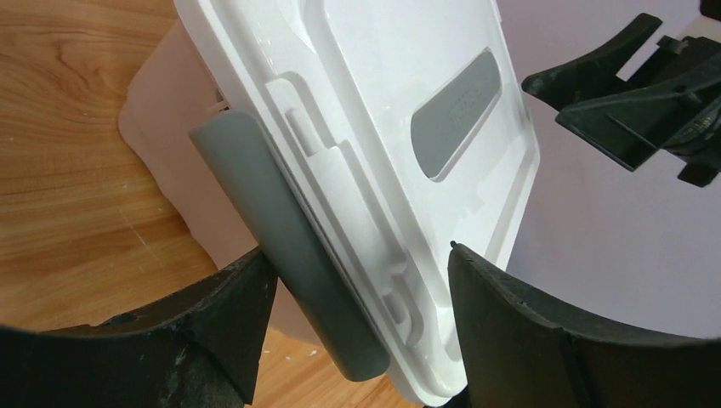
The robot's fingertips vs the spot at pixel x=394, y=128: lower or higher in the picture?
lower
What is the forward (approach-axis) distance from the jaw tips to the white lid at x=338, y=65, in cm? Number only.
4.0
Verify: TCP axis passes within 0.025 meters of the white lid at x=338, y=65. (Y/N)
N
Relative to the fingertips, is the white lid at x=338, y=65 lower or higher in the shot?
higher
